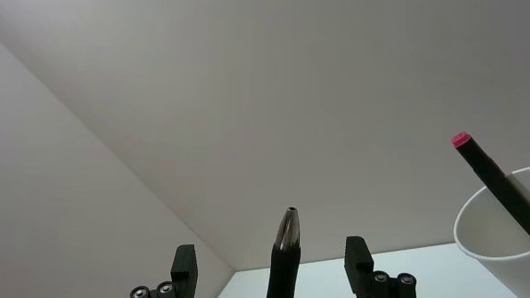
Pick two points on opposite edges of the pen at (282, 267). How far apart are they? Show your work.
Actual size ≈ 1.2 cm
Endpoints: (270, 266), (298, 269)
Size in the image = √((298 − 270)² + (269 − 266)²) = 28 px
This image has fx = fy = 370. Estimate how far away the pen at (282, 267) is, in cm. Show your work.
Distance from the camera = focal length × actual size / size in the image = 370 × 1.2 / 28 = 15.9 cm
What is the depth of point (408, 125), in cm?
37.1
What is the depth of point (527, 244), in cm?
28.1
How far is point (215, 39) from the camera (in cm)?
43.8
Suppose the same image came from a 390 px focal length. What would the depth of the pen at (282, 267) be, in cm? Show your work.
Distance from the camera = focal length × actual size / size in the image = 390 × 1.2 / 28 = 16.7 cm
